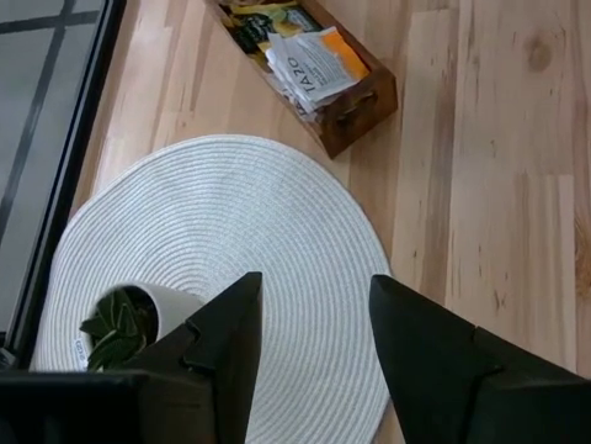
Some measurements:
Query: The point at 36,74 — depth?
Result: roughly 191.5 cm
Query: The point at 446,350 — depth?
Result: roughly 6.8 cm
Query: The point at 347,292 — depth?
Result: roughly 33.7 cm
